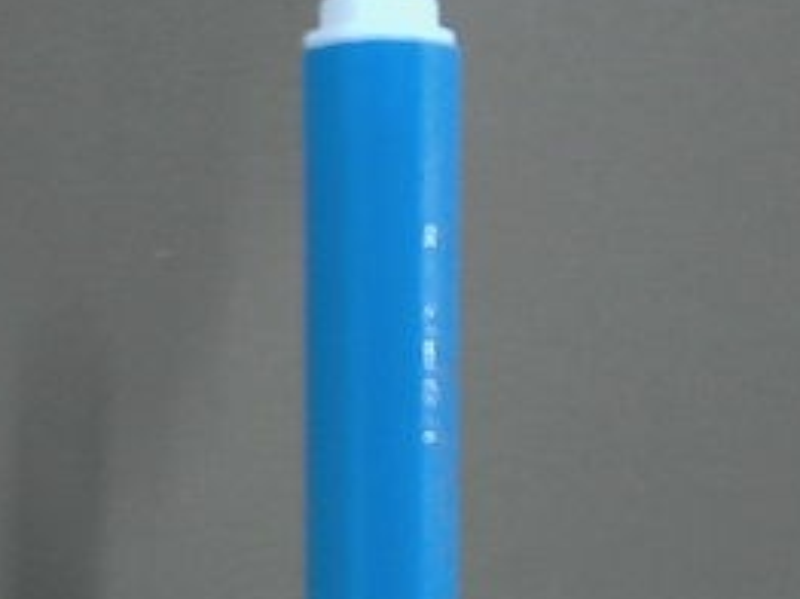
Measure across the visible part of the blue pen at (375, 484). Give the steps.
True size ≈ 1.5 cm
Opposite edges: (309, 484), (456, 484)
Apparent size = 456 - 309 = 147 px
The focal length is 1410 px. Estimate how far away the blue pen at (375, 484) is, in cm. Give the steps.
Depth = focal length * true size / apparent size = 1410 * 1.5 / 147 = 14.4 cm
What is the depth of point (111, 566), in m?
0.255
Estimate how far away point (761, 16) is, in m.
0.267
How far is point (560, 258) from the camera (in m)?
0.264
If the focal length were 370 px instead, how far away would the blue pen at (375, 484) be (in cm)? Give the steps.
Depth = focal length * true size / apparent size = 370 * 1.5 / 147 = 3.8 cm
